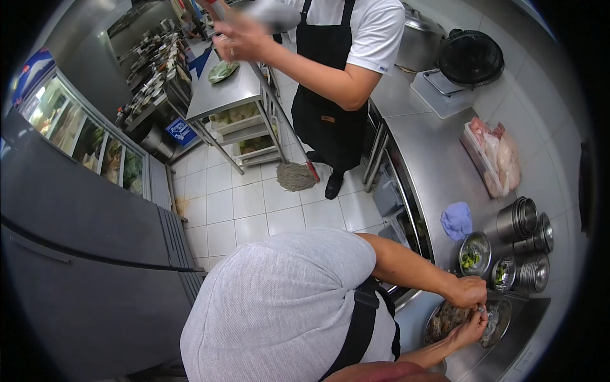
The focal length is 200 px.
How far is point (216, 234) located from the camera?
1.664 meters

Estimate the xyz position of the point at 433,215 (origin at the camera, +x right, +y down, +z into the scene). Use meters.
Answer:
(0.500, 0.098, 0.572)

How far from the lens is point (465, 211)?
51.5 centimetres

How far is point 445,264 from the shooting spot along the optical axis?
49.6 cm

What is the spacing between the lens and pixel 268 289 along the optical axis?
128 millimetres

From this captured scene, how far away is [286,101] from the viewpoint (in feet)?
6.994

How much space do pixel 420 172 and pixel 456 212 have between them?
218 millimetres

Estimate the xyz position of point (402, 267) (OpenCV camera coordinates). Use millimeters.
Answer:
(199, 147, 303)

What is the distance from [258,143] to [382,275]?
142.5 centimetres

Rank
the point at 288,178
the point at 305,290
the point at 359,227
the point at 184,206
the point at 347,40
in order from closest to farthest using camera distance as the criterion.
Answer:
the point at 305,290, the point at 347,40, the point at 359,227, the point at 288,178, the point at 184,206

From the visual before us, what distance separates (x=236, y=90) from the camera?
1.009 metres

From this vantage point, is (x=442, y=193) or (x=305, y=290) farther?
(x=442, y=193)

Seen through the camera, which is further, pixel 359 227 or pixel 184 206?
pixel 184 206

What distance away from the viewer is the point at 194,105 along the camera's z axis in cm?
105.1

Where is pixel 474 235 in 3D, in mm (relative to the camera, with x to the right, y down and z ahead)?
(664, 175, 475)

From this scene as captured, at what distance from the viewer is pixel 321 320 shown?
13.4 centimetres

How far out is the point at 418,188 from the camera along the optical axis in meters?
0.626

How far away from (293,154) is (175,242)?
1292mm

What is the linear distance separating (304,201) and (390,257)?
1286mm

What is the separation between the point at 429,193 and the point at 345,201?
0.959 m

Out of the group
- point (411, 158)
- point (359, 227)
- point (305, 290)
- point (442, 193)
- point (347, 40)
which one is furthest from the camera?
point (359, 227)

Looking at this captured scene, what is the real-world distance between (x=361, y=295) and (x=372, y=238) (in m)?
0.169
